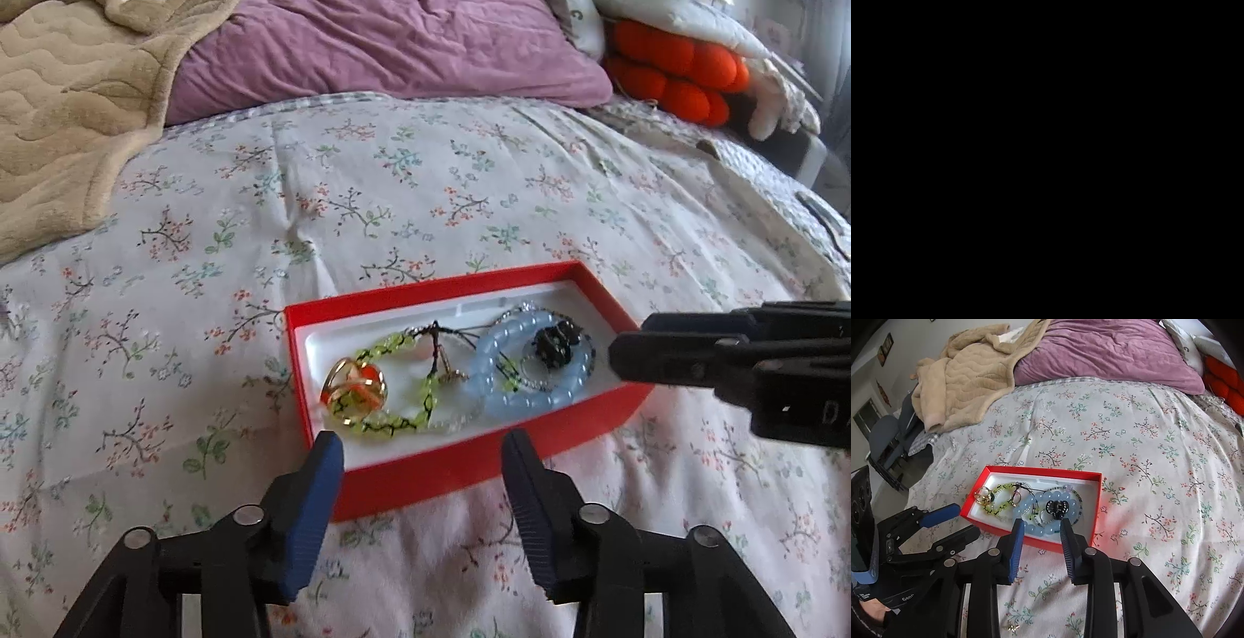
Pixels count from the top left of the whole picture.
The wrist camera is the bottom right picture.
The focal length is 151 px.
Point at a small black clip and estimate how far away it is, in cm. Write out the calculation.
Location: (1057, 507)
Endpoints: (1045, 510), (1068, 510)
Size in the image = 1068 - 1045 = 23 px
Physical size: about 2.5 cm
Distance = focal length * physical size / size in the image = 151 * 2.5 / 23 = 16.4 cm
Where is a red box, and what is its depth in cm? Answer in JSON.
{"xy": [1037, 472], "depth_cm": 20.8}
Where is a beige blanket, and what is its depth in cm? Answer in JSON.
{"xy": [966, 380], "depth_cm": 54.5}
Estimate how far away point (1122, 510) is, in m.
0.186
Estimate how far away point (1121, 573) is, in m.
0.062
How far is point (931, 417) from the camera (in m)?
0.499
